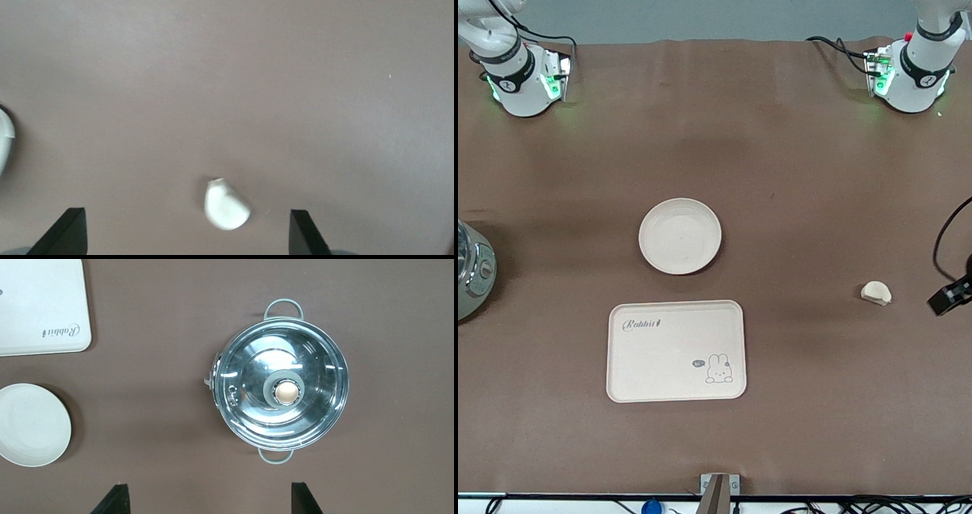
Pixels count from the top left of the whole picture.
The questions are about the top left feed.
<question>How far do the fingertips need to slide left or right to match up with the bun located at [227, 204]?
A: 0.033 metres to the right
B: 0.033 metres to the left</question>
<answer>A</answer>
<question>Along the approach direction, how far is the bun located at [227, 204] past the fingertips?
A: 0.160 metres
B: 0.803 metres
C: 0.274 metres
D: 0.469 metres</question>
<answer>C</answer>
